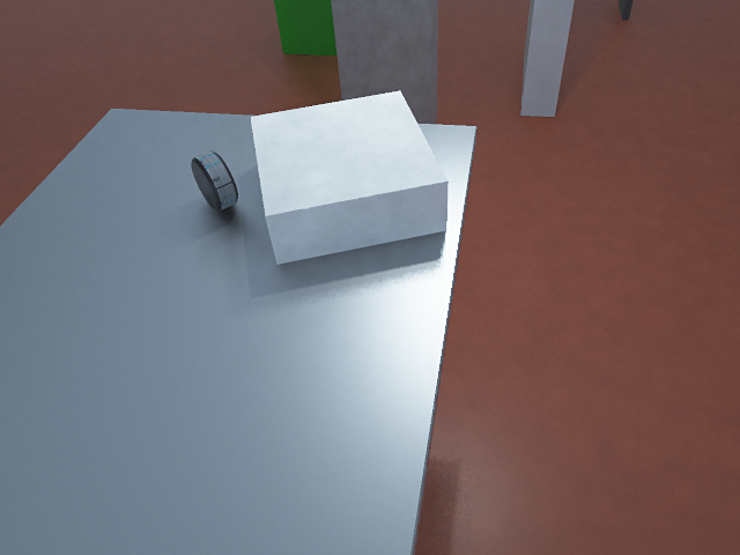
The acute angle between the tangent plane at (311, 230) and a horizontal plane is 90 deg.
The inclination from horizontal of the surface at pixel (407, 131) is 0 deg.
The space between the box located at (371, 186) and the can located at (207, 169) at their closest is 37 millimetres.
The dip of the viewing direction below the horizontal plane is 45 deg.
